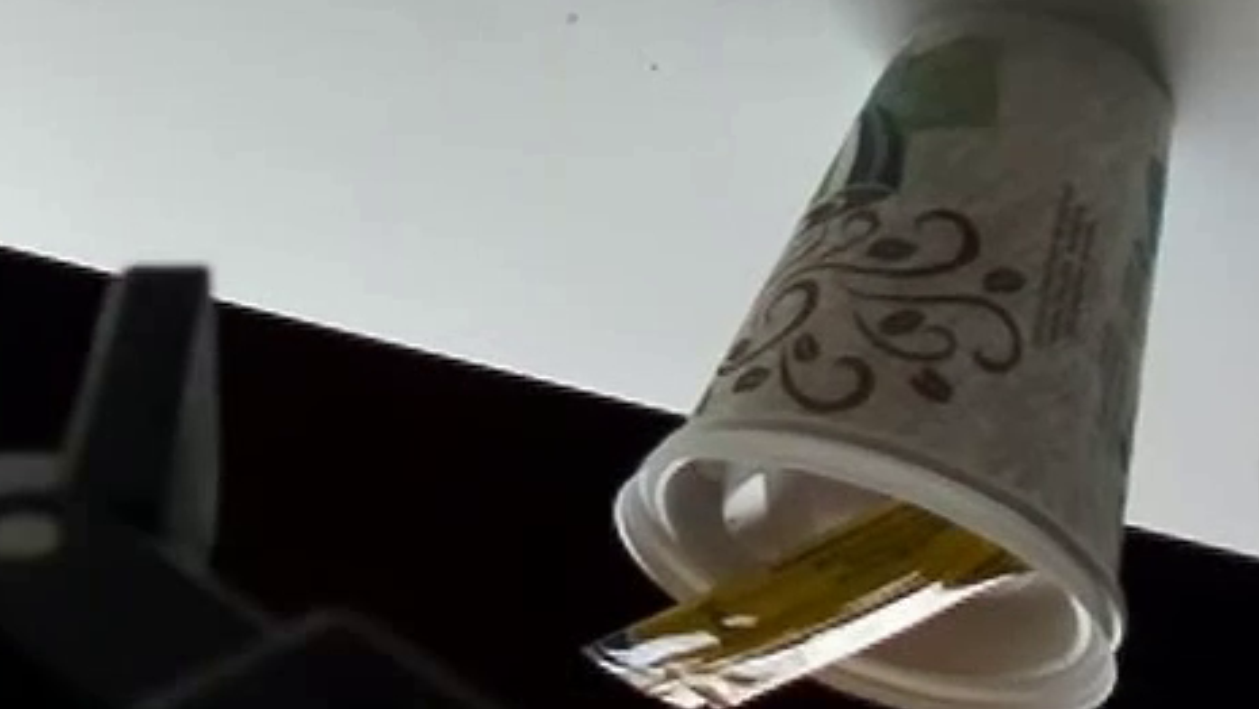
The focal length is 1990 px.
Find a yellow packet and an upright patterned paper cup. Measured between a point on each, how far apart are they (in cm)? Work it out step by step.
Yellow packet: pixel (824, 602), depth ≈ 35.7 cm
Upright patterned paper cup: pixel (962, 274), depth ≈ 35.7 cm
Gap across the image ≈ 6.4 cm
Depth gap = 35.7 - 35.7 = 0.0 cm
Straight-line distance = sqrt(gap across the image^2 + depth gap^2) = sqrt(6.4^2 + 0.0^2) = 6.4 cm
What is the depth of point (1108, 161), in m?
0.380
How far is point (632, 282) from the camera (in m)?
0.553
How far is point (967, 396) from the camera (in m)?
0.339
